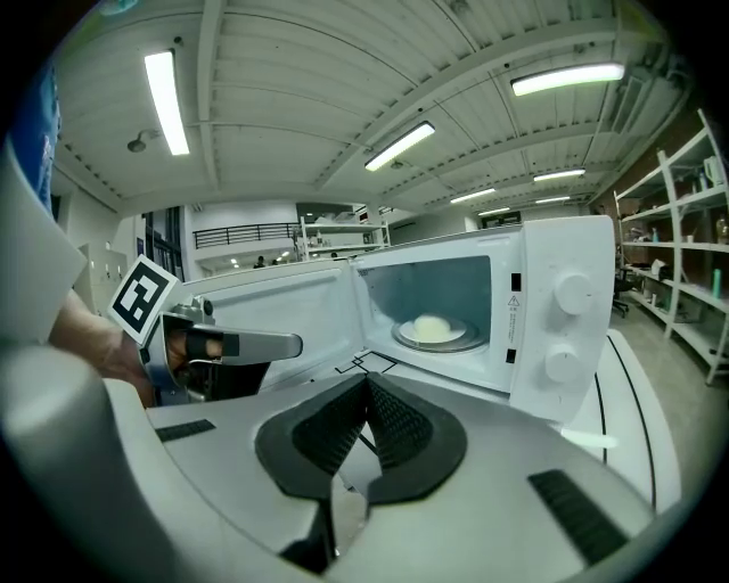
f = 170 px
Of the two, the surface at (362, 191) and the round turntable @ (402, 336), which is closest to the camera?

the round turntable @ (402, 336)

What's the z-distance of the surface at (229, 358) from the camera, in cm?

11.4 cm

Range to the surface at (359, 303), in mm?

414 mm

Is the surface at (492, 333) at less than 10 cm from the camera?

no

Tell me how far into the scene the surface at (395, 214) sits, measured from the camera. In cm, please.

490.2 cm

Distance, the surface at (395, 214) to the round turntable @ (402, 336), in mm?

5168 mm

